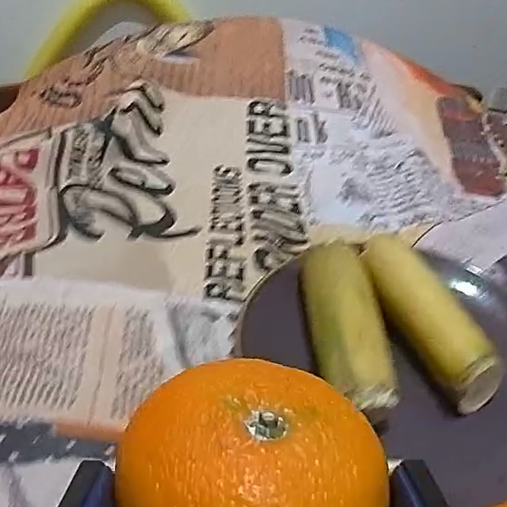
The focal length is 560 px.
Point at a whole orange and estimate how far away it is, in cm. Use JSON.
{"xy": [252, 483], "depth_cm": 10.1}
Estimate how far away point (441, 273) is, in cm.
33.7
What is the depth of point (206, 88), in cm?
55.5
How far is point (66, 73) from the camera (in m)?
0.62
